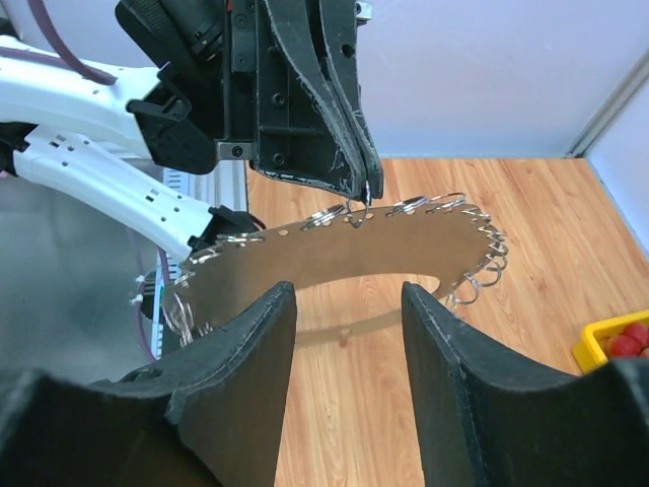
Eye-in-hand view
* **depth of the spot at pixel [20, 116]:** 39.8 cm
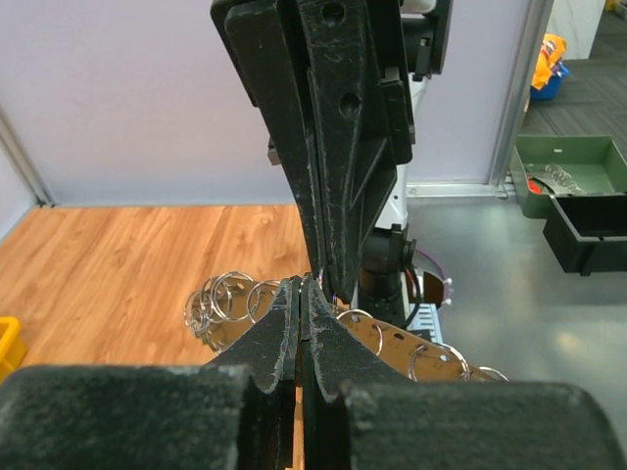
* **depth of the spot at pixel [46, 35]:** 75.0 cm
